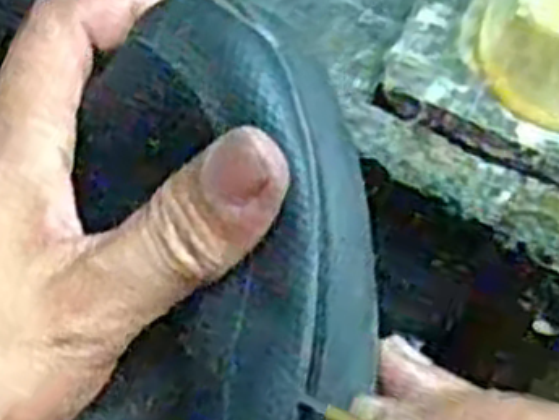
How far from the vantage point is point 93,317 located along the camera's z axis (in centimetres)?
24.9

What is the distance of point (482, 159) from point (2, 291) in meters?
0.24

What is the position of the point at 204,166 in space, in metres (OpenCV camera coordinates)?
(-0.016, -0.009, 0.251)

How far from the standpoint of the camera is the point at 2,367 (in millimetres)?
241

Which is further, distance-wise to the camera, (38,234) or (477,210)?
(477,210)

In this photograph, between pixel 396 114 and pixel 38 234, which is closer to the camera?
pixel 38 234

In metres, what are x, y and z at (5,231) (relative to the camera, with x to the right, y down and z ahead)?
(-0.061, 0.005, 0.255)

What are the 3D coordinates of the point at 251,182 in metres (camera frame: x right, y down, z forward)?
(-0.006, -0.006, 0.242)

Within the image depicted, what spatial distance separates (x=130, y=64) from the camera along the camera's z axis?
275mm

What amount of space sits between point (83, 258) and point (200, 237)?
28 mm

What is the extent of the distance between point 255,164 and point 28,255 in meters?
0.06

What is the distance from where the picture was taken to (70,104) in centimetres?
28.4

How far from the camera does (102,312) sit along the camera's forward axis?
0.820 ft

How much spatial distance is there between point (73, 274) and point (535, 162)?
0.751 ft

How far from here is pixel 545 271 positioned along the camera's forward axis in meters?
0.44

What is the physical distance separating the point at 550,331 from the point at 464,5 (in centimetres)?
13.0

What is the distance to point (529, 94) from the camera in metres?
0.42

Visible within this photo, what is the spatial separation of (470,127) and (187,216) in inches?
8.27

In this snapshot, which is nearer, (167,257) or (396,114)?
(167,257)

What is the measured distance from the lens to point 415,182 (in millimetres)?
440

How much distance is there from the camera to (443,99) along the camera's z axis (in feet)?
1.44
